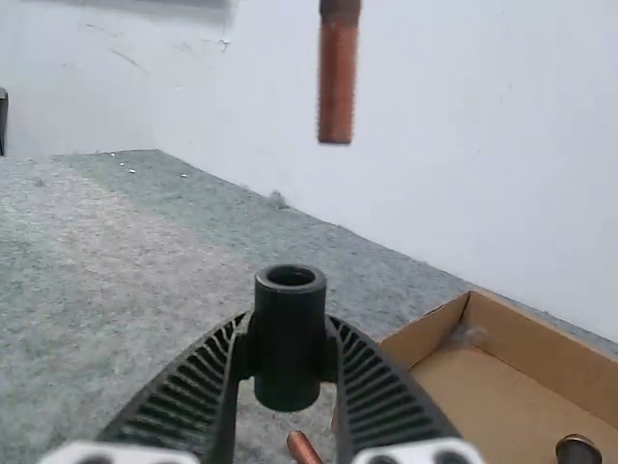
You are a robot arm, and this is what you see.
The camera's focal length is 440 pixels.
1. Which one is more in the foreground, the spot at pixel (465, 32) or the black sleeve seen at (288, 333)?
The black sleeve seen at (288, 333).
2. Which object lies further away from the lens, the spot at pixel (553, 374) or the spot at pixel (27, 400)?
The spot at pixel (553, 374).
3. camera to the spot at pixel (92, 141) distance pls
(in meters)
0.791 m.
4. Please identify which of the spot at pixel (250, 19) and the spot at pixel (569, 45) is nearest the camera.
The spot at pixel (569, 45).
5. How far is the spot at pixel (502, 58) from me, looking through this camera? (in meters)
0.391 m.
